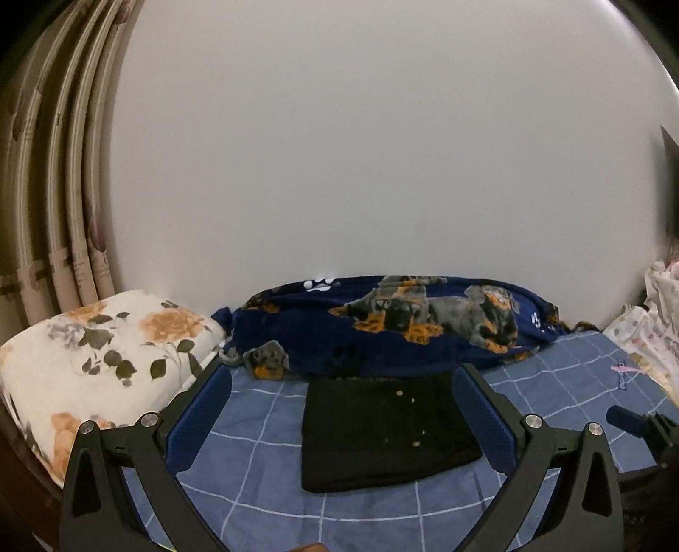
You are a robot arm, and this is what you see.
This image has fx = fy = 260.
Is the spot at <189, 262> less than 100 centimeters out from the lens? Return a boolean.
true

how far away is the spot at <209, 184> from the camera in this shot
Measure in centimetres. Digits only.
59.9

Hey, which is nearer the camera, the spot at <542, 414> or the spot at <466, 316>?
spot at <542, 414>

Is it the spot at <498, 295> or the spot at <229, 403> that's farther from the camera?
spot at <498, 295>

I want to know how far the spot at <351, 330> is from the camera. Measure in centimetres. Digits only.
51.7

